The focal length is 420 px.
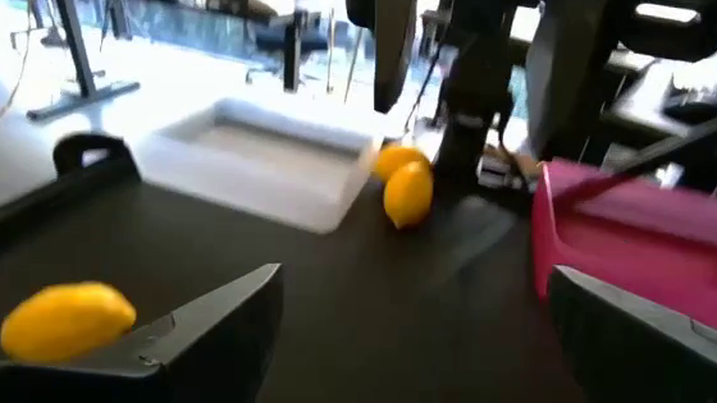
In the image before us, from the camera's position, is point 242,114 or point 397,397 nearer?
point 397,397

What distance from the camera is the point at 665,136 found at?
0.666m

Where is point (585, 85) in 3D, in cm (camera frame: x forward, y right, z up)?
(13.9, 7.9, 4.0)

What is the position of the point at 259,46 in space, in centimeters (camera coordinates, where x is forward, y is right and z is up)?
(282.9, -66.0, 103.5)

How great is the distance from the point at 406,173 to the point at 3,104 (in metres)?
2.960

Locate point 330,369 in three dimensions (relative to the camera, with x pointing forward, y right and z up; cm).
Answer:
(30.0, -2.0, -12.2)

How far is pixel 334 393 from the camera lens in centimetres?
28.4

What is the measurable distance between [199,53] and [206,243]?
348.7 cm

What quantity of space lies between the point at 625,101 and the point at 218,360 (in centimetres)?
88.0

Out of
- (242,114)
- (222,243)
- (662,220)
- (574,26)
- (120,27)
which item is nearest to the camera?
(574,26)

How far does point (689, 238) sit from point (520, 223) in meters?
0.211

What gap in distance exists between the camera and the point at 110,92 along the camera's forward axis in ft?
9.160

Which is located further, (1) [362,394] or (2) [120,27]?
(2) [120,27]

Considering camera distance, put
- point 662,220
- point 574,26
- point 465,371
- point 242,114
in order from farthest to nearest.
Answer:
point 242,114 > point 662,220 > point 465,371 > point 574,26

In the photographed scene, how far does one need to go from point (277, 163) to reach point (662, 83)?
0.851 metres

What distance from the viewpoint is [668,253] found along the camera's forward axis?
46.3 cm

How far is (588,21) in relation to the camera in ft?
0.429

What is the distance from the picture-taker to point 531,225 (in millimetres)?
472

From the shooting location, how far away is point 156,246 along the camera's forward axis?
15.31 inches

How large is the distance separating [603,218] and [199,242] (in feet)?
1.554

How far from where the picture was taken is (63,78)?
2.828 m

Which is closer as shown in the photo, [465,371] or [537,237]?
[465,371]

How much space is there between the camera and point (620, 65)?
2.251ft
